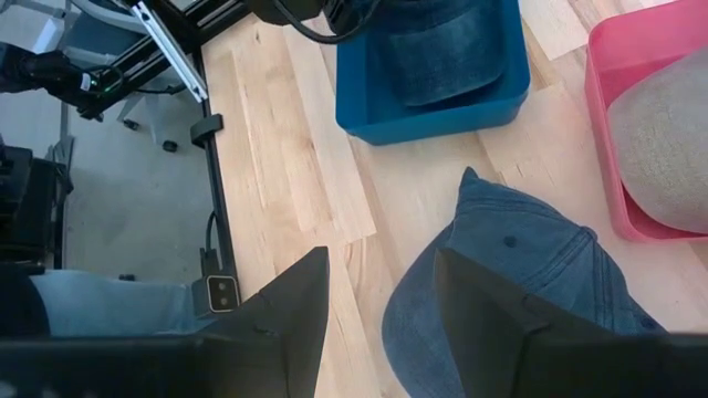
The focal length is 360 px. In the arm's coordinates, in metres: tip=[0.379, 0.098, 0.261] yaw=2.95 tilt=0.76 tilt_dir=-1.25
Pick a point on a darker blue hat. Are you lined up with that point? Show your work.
Darker blue hat: pixel (443, 50)
Going straight down, the gripper lands at: (480, 293)
Offset right in the picture ≈ -0.009 m
Offset up in the picture ≈ 0.240 m
Picture right, in the arm's axes = (cos(yaw), sin(yaw)) = (cos(2.95), sin(2.95)) = (-0.982, 0.190)
Picture up, in the arm's axes = (-sin(yaw), cos(yaw)) = (-0.190, -0.982)
Move = offset right * picture right + offset up * picture up = -0.009 * (-0.982, 0.190) + 0.240 * (-0.190, -0.982) = (-0.037, -0.237) m
New position = tip + move = (0.379, 0.098) + (-0.037, -0.237) = (0.342, -0.139) m
Distance to move = sqrt((-0.037)^2 + (-0.237)^2) = 0.240 m
Lined up (within 0.02 m)? 0.240 >= 0.02, so no
